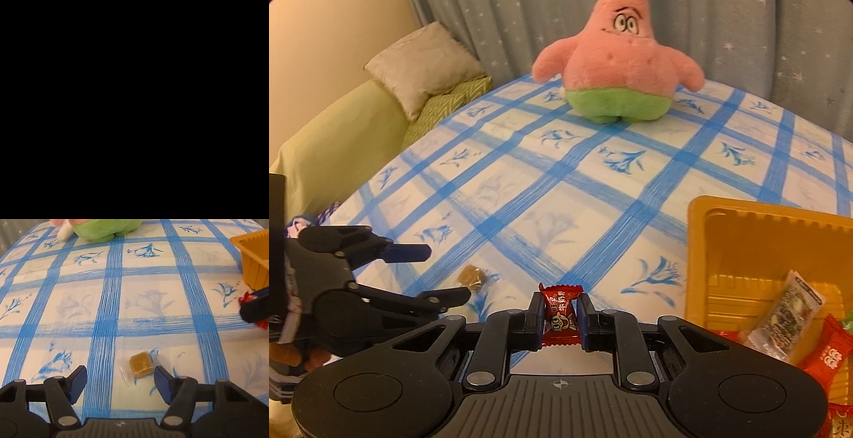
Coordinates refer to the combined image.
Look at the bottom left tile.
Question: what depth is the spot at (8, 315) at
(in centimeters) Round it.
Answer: 25

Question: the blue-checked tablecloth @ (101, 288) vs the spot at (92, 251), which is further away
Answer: spot at (92, 251)

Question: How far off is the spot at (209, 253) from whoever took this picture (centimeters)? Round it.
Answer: 30

